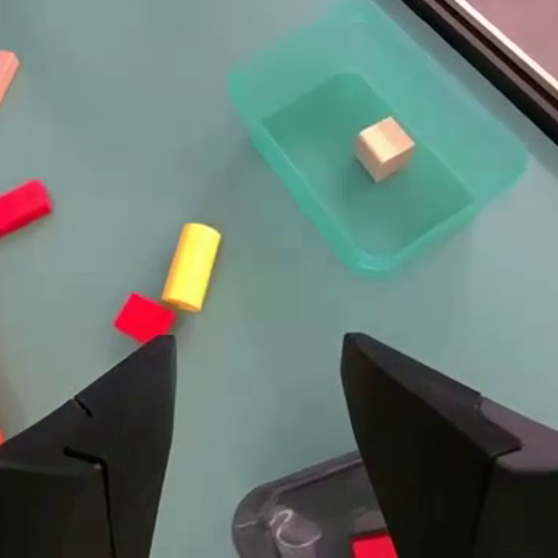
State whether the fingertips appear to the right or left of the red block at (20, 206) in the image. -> right
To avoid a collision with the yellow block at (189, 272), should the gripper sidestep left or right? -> right
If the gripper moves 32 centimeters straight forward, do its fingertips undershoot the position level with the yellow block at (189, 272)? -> no
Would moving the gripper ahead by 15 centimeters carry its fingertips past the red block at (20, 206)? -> no
